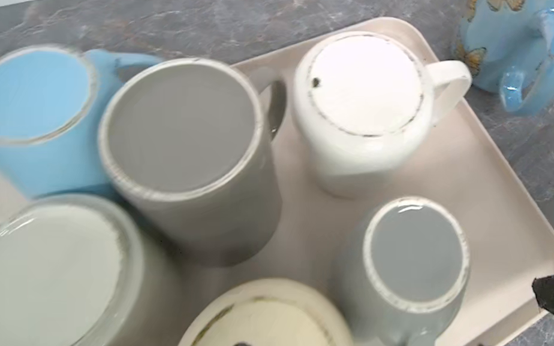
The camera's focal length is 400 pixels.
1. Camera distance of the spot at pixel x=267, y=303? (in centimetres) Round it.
I'd estimate 19 centimetres.
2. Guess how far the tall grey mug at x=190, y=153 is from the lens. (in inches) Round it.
The camera is 8 inches from the tall grey mug at x=190, y=153.
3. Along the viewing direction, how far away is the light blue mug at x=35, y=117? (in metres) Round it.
The camera is 0.23 metres from the light blue mug at x=35, y=117.
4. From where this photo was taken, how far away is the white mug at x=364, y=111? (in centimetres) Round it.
It's roughly 23 centimetres from the lens.
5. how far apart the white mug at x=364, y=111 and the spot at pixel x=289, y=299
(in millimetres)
Best guess: 108 millimetres.
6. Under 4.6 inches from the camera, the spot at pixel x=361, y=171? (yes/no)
no
